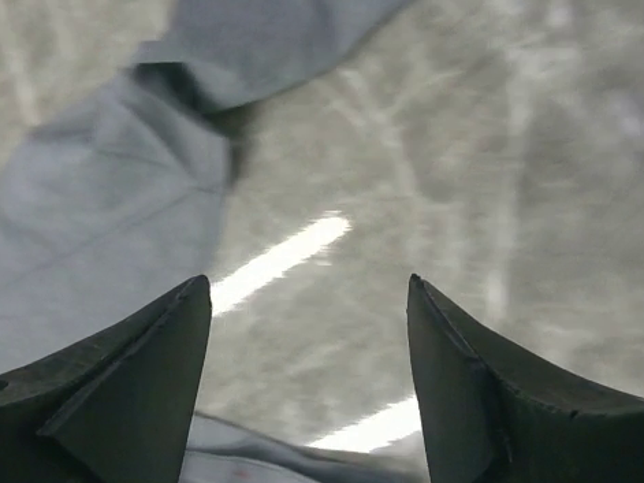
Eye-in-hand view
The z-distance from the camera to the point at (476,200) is 28 centimeters.
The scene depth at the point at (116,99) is 30 centimeters.
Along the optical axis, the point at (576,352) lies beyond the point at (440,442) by 17 centimeters.
